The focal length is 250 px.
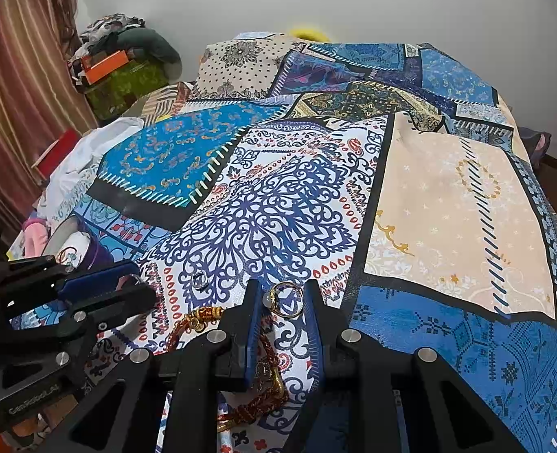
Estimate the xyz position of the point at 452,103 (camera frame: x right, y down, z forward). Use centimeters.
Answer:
(34.8, -24.5, 36.9)

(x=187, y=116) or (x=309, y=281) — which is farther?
(x=187, y=116)

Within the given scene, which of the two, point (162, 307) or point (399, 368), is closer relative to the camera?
point (399, 368)

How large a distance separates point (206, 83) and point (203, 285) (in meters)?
0.564

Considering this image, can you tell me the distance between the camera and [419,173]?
185mm

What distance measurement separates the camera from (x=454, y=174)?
0.190 metres

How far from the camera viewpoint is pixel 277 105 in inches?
15.07

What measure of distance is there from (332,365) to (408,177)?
162 mm

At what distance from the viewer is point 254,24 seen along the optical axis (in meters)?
1.081

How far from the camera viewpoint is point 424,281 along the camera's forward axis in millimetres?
119

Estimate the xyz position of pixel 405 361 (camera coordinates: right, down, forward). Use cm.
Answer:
(4.0, 4.3, 6.4)

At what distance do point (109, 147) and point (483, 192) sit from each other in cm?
94.4

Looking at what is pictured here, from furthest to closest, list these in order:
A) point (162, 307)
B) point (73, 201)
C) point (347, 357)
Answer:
point (73, 201)
point (162, 307)
point (347, 357)

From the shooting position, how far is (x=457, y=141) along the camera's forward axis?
22.2cm

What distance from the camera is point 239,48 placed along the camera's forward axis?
499mm

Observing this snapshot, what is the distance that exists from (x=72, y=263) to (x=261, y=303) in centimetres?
20.3

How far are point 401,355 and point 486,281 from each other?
10.9 centimetres

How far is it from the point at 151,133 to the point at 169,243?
0.809 ft

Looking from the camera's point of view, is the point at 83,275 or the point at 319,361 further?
the point at 83,275

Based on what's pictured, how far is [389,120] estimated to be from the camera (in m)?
0.209

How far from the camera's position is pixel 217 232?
5.88 inches

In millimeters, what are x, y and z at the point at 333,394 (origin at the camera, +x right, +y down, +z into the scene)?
(23, 69, 85)

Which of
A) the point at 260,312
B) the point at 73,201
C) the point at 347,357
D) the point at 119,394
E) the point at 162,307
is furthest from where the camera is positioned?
the point at 73,201
